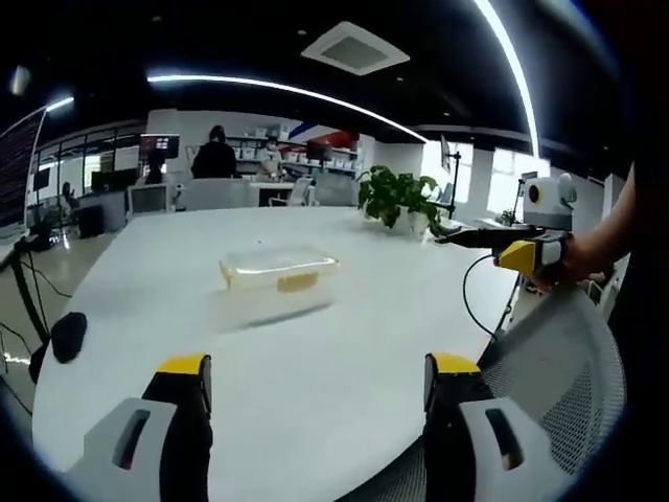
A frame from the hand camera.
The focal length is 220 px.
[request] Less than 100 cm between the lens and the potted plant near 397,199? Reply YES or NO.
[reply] YES
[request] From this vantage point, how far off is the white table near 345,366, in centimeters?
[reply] 24.1 cm
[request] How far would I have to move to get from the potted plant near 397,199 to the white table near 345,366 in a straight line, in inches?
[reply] 28.8 in
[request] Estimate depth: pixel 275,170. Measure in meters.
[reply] 4.319 m
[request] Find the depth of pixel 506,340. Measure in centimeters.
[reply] 26.1 cm
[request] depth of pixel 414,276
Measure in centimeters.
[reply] 51.6 cm
